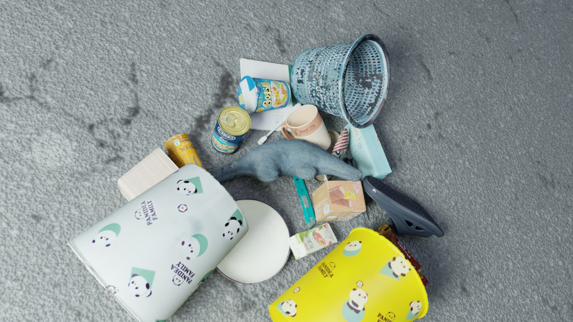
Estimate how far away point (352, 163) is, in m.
1.054
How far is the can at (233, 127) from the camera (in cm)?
97.2
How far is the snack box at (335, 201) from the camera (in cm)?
100.5
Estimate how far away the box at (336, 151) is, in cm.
107.3
